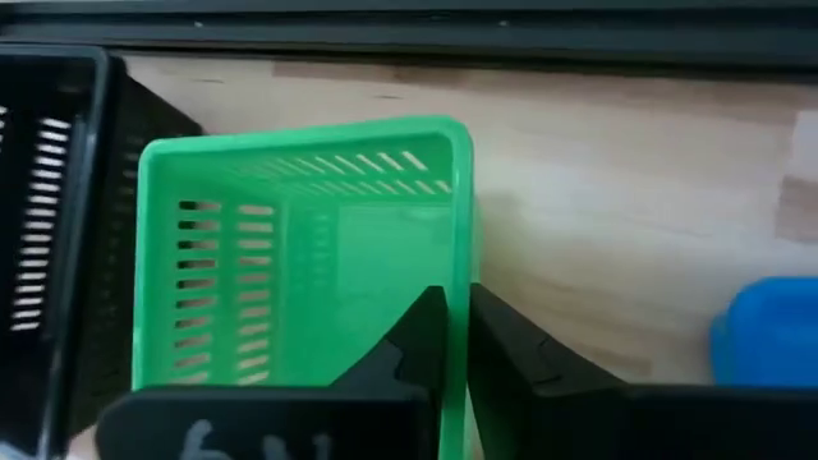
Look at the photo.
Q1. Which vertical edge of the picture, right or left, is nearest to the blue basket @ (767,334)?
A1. Right.

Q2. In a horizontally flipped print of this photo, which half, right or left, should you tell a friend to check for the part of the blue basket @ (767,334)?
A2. Left.

